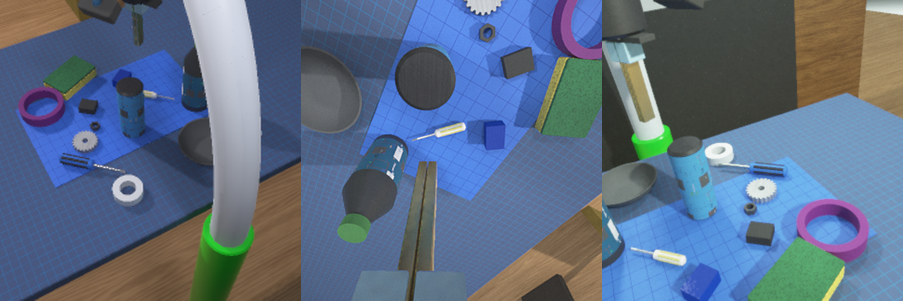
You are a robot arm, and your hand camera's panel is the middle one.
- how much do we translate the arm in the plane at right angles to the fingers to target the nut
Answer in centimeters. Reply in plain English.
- Shift 7.3 cm right and 8.9 cm up.
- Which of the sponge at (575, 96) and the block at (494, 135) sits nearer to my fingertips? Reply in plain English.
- The block.
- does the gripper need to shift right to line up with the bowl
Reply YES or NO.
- NO
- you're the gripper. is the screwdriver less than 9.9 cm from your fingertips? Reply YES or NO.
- NO
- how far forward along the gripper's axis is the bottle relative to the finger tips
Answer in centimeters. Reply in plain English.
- The bottle: 7.0 cm.
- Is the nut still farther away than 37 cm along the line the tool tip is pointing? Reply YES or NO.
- NO
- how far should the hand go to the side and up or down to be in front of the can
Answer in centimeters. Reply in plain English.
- Move 0.5 cm left and 5.1 cm up.
